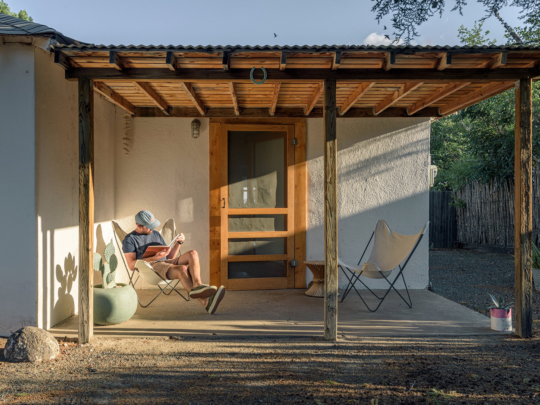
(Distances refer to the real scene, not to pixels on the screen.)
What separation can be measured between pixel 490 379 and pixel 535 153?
330 inches

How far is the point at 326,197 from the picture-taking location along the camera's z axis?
11.9 feet

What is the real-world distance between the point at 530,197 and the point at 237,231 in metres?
3.34

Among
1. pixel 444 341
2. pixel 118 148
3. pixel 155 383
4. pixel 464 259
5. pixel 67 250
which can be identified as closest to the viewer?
pixel 155 383

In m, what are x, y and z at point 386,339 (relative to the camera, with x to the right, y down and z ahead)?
(1.00, 1.17, 3.62)

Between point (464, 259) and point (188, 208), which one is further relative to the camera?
point (464, 259)

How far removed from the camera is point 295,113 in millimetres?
5450

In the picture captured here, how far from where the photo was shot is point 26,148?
3.65m

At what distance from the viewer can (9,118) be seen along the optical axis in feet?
12.0

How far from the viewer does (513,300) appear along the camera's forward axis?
5127 millimetres

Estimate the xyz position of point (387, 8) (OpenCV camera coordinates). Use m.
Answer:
(1.77, -2.90, 6.36)

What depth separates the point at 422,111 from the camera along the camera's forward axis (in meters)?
5.46

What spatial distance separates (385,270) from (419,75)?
2.19m

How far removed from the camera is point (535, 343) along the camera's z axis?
351cm

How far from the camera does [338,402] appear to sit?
2460 mm

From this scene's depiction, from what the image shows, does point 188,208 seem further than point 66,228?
Yes

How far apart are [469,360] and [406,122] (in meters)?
3.50

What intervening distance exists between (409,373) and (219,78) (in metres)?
2.68

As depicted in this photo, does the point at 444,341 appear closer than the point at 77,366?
No

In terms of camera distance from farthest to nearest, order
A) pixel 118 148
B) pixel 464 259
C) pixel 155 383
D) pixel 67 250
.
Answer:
pixel 464 259, pixel 118 148, pixel 67 250, pixel 155 383

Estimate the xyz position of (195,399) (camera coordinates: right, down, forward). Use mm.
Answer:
(-441, 1159, 2495)

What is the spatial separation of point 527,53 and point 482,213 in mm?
8296

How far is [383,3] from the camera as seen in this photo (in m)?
6.45
